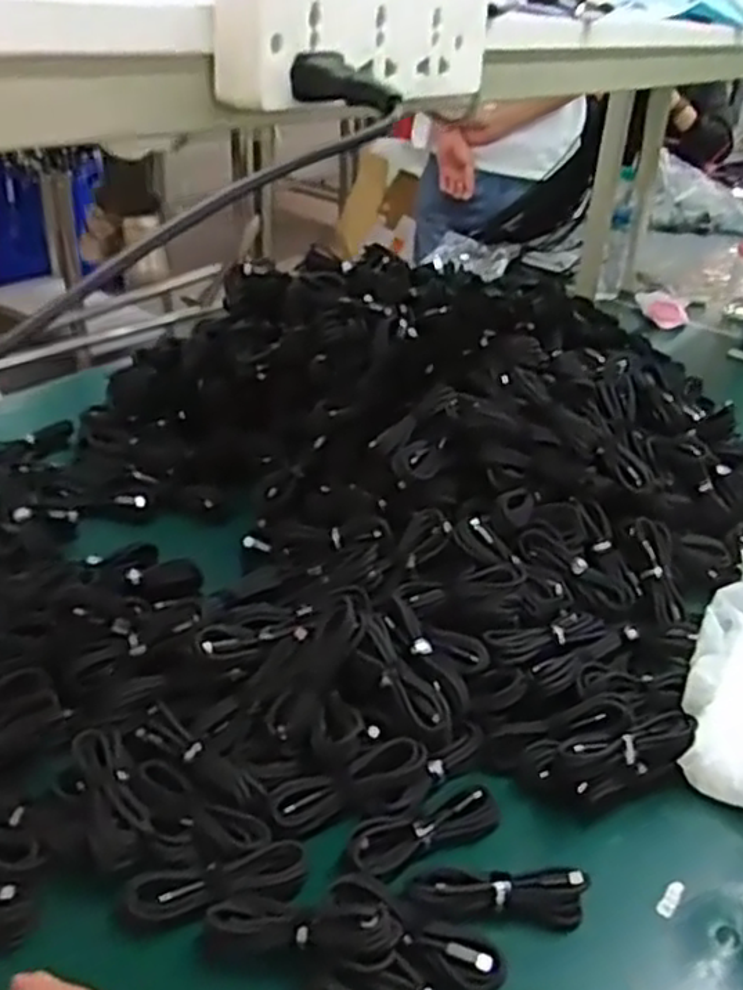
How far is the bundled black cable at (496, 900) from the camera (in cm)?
56.3
